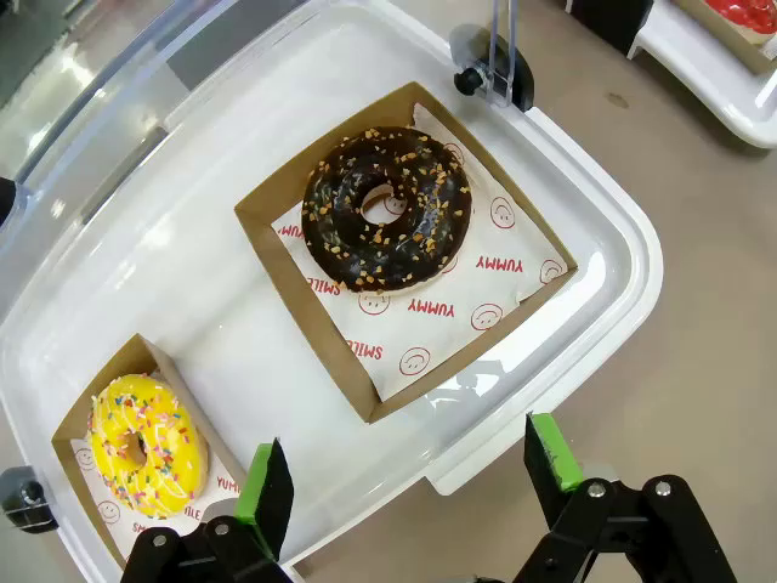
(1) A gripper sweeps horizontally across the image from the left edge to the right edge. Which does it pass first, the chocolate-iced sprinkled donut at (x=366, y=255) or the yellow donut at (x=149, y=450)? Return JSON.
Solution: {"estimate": "the yellow donut"}
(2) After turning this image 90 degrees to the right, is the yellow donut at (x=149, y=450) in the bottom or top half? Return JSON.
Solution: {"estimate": "top"}
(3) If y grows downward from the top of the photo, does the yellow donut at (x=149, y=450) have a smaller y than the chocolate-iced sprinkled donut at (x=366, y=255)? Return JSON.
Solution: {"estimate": "no"}
